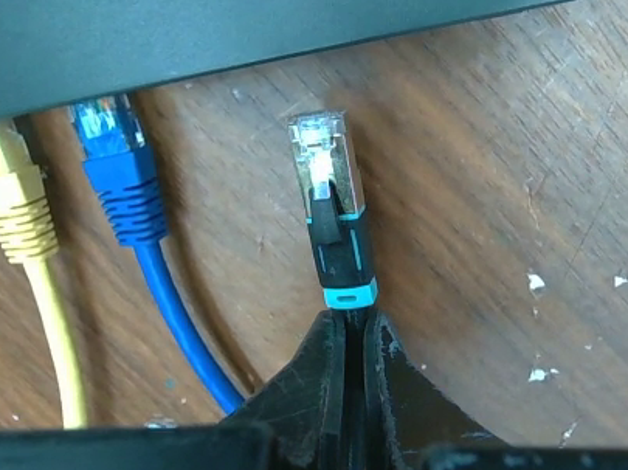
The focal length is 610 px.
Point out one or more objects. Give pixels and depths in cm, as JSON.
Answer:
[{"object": "seated blue plug", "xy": [109, 143], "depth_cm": 13.8}]

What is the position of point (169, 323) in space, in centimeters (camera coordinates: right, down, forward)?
(-3.5, 2.2, 15.3)

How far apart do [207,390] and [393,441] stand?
4.38 inches

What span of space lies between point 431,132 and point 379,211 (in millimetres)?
23

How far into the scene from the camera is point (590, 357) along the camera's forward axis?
14.8 cm

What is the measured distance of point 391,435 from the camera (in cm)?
7.3

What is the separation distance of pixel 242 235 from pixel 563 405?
94 mm

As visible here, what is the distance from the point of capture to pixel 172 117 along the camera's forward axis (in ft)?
0.492

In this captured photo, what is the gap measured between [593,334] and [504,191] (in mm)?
43

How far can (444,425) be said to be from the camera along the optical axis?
0.078 m

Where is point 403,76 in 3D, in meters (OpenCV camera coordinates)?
(0.020, -0.035, 0.136)

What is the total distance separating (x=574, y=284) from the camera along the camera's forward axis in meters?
0.143

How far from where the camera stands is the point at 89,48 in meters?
0.122

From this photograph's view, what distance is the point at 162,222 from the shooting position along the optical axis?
14.8 cm

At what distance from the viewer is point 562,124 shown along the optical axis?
0.434 ft

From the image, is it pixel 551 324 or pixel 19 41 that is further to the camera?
pixel 551 324
